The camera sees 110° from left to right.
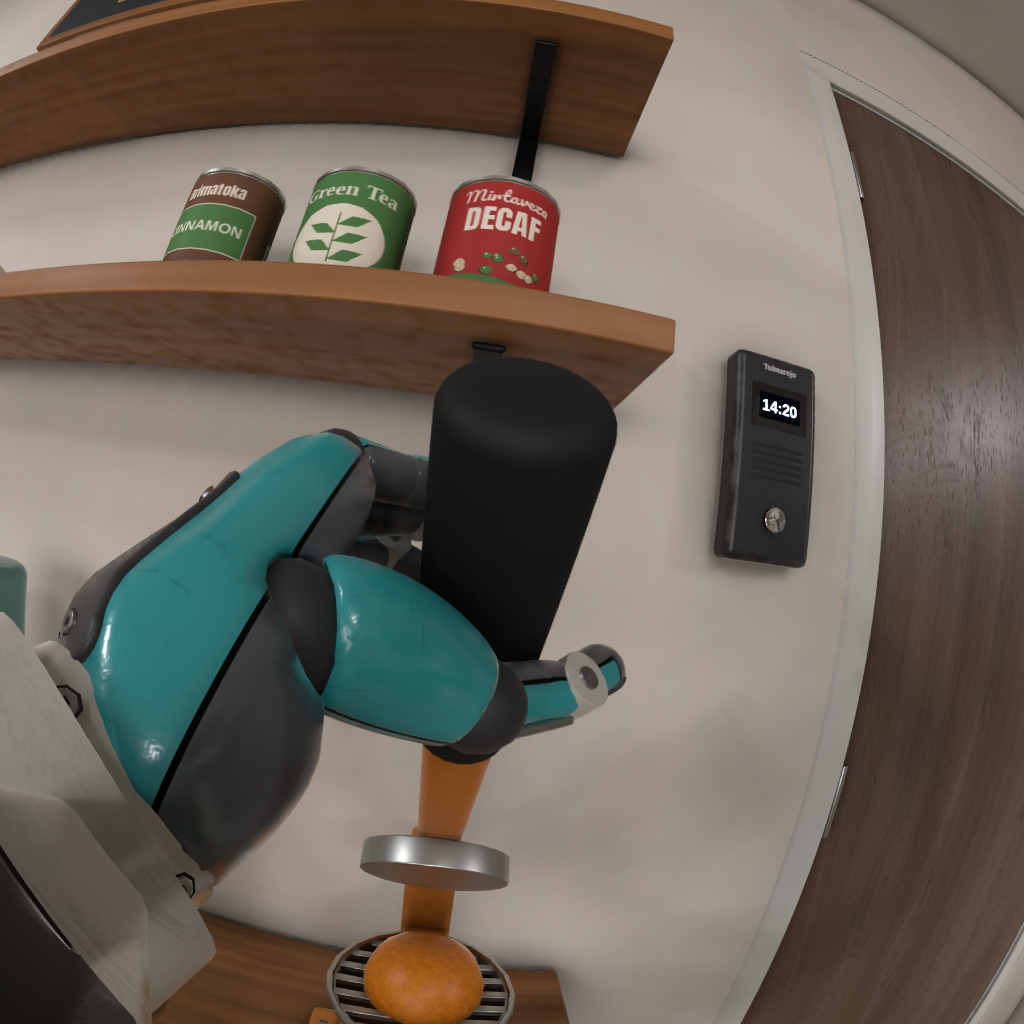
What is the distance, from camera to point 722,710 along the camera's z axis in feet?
1.433

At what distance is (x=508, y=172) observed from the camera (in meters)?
0.455

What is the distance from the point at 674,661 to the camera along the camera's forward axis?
43.6 centimetres

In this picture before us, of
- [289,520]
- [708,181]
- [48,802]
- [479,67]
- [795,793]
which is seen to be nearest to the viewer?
[48,802]

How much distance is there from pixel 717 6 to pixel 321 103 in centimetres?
63.9

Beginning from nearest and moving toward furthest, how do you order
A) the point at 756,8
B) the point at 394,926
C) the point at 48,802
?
the point at 48,802, the point at 394,926, the point at 756,8

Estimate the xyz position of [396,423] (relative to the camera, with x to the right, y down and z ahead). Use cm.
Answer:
(-9.5, -7.3, 42.9)

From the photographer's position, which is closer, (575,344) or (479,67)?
(575,344)

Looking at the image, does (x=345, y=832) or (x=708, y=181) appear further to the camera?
(x=708, y=181)

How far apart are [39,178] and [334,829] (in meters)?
0.868

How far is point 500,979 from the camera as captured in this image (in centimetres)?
22.2

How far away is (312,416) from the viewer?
0.423 m

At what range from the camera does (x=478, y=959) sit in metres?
0.241

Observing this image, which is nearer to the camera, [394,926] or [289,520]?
[289,520]

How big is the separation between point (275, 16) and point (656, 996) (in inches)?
41.45

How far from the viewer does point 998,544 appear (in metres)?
0.503

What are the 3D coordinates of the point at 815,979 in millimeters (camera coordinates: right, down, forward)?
(415, 640, 441)

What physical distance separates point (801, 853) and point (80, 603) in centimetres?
64.2

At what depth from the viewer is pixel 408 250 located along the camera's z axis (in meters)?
0.440

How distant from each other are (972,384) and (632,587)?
1.895ft

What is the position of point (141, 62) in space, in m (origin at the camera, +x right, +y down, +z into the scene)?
(-0.374, -0.454, 0.304)

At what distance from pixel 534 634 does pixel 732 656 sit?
1.366 feet

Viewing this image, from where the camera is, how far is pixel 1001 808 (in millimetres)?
484
